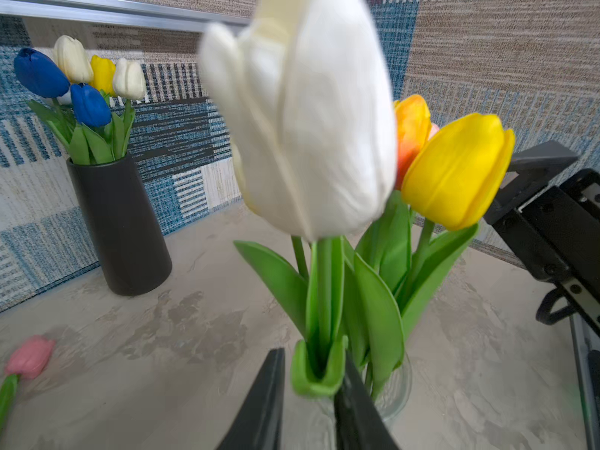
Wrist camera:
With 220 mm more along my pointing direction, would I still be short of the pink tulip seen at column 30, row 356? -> No.
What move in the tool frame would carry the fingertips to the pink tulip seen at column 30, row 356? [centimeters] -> Shift 34.2 cm left, 19.8 cm down and 14.9 cm forward.
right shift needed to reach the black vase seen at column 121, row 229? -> No.
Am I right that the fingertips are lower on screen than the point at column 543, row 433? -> No.
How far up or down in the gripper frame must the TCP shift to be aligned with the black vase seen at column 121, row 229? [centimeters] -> In the gripper's frame, the vertical correction needed to align with the black vase seen at column 121, row 229 is 9.4 cm down.
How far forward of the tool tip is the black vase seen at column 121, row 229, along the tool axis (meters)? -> It's 0.267 m.
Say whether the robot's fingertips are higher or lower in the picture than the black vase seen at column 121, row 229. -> In the picture, the robot's fingertips appear lower than the black vase seen at column 121, row 229.
